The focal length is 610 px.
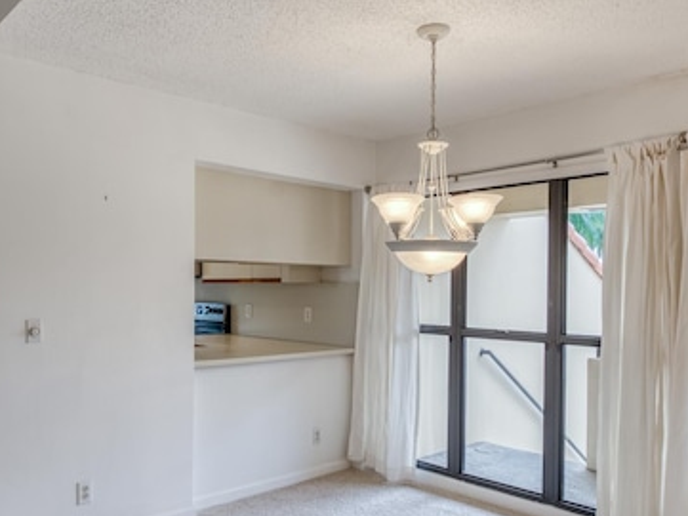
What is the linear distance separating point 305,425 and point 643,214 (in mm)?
2611

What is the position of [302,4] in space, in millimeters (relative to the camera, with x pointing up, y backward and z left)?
(1001, -2512, 172)

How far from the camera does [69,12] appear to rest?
2.53 m

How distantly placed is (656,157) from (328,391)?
8.76ft

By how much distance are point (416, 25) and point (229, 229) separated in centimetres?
202

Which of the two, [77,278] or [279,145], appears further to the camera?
[279,145]

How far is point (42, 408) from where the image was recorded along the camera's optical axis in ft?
9.88

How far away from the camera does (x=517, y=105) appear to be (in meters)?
3.91

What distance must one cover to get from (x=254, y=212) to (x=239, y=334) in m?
1.91

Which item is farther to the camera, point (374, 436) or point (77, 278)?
point (374, 436)

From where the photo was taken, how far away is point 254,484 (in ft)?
13.3

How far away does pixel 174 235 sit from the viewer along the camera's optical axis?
11.8 ft

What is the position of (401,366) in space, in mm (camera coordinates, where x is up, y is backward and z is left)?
(-796, -4446, -409)

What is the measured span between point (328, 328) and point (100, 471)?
7.35 feet

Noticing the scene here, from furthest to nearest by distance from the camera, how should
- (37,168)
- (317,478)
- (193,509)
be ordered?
(317,478), (193,509), (37,168)

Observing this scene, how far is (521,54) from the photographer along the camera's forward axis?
3.07 metres

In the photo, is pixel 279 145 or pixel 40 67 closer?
pixel 40 67

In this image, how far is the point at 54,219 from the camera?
3.10m

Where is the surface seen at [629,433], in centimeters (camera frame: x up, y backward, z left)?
(-92, -324, -149)

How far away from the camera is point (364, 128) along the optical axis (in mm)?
4462

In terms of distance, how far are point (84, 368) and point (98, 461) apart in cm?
52

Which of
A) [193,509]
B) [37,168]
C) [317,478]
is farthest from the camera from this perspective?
[317,478]

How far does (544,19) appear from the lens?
270 centimetres
